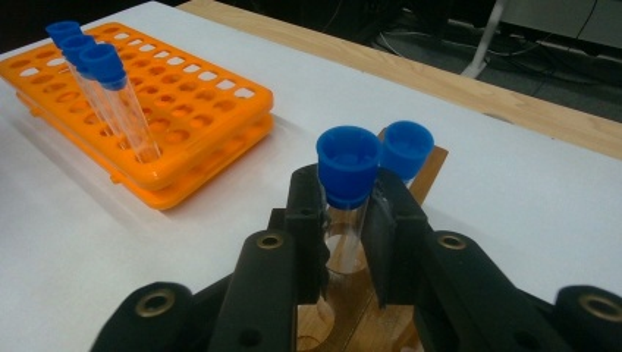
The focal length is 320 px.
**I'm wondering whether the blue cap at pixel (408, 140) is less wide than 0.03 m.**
Yes.

